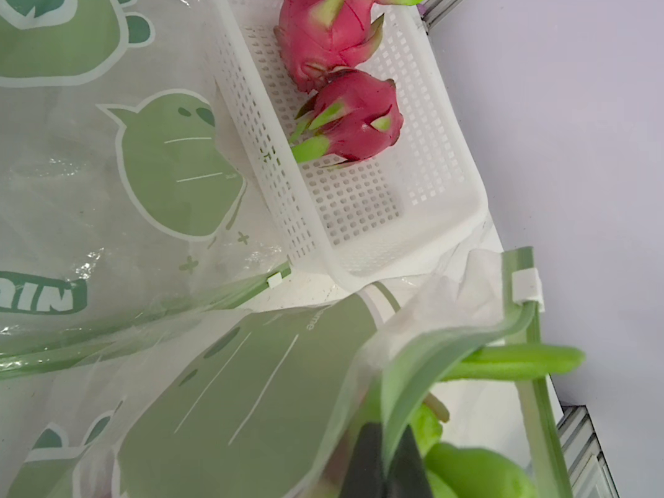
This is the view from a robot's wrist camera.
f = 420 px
is the dragon fruit located at <351, 116> thinner than 22 cm across
yes
Tell me the distance from the viewpoint to the dragon fruit located at <351, 116>.
42.6 cm
